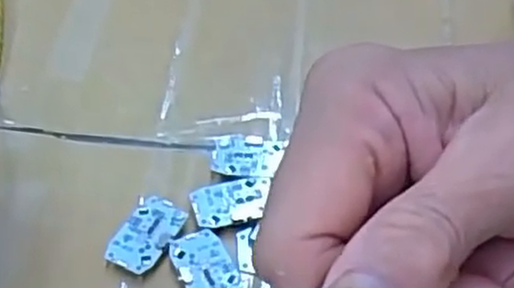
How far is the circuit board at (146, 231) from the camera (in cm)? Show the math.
Endpoints: (171, 201), (121, 269)
Physical size ≈ 2.9 cm
Size in the image = sqrt((171 - 121)^2 + (269 - 201)^2) = 84 px
Focal length ≈ 730 px
Distance = focal length * physical size / size in the image = 730 * 2.9 / 84 = 25.2 cm
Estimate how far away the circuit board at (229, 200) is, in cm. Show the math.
Endpoints: (190, 203), (269, 187)
Physical size ≈ 2.8 cm
Size in the image = sqrt((269 - 190)^2 + (203 - 187)^2) = 81 px
Distance = focal length * physical size / size in the image = 730 * 2.8 / 81 = 25.2 cm
